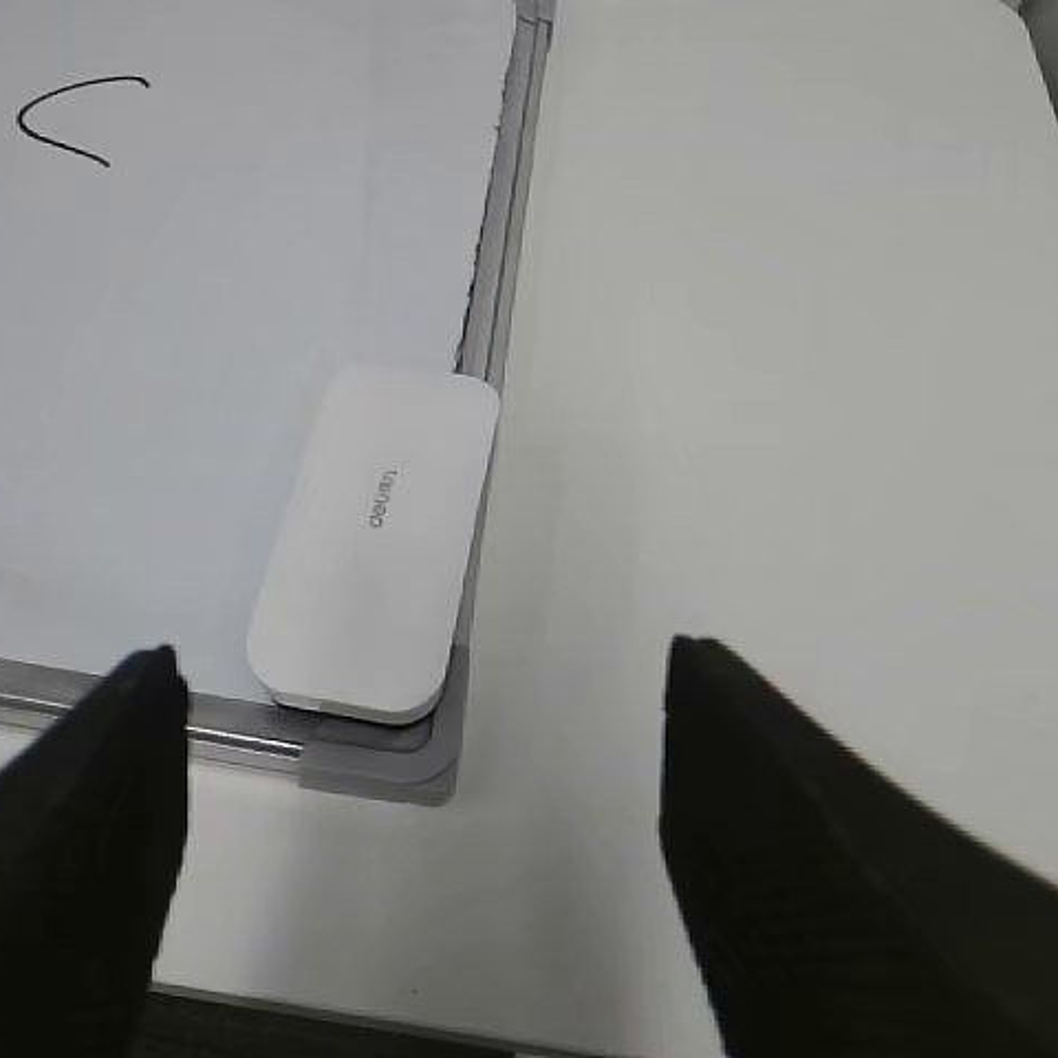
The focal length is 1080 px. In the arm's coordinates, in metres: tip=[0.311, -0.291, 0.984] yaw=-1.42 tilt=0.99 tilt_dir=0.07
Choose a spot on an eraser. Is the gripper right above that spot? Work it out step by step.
Eraser: pixel (375, 543)
Going straight down, the gripper lands at: (319, 989)
Gap right in the image ≈ 0.011 m
Gap up in the image ≈ 0.124 m
Image right, in the arm's axes = (cos(yaw), sin(yaw)) = (cos(-1.42), sin(-1.42)) = (0.150, -0.989)
Image up, in the arm's axes = (-sin(yaw), cos(yaw)) = (0.989, 0.150)
Move = gap right · image right + gap up · image up = 0.011 · (0.150, -0.989) + 0.124 · (0.989, 0.150) = (0.124, 0.008) m
Goal = tip + move = (0.311, -0.291) + (0.124, 0.008) = (0.435, -0.283) m
Length of the move = √(0.124² + 0.008²) = 0.124 m
Lined up (within 0.02 m)? 0.124 ≥ 0.02, so no
